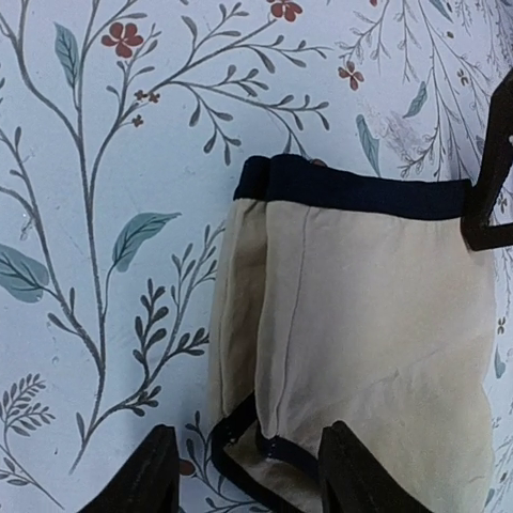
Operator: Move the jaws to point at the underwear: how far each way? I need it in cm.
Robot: 4.3 centimetres right, 0.7 centimetres up.
